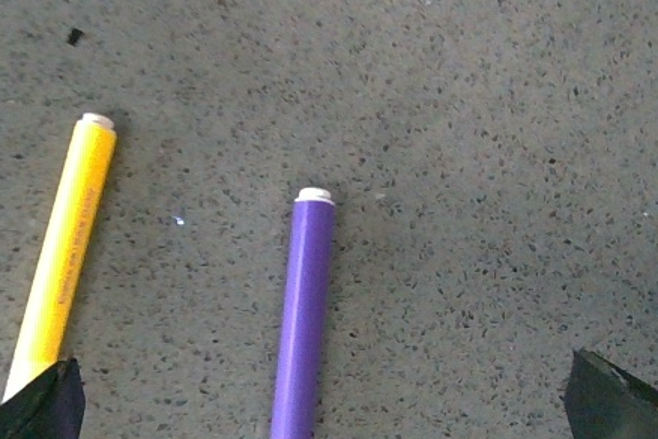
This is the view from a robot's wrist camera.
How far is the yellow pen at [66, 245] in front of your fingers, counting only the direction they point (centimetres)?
12.1 centimeters

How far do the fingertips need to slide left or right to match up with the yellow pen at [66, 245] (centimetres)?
8.2 centimeters left

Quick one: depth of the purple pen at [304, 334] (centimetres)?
22.3 centimeters

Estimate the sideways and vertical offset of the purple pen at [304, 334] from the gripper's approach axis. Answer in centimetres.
0.8 centimeters right; 6.8 centimeters down

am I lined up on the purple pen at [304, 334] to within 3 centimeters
no

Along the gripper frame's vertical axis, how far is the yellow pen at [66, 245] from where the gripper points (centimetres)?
4.2 centimeters down

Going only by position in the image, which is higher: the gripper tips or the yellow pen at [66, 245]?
the yellow pen at [66, 245]

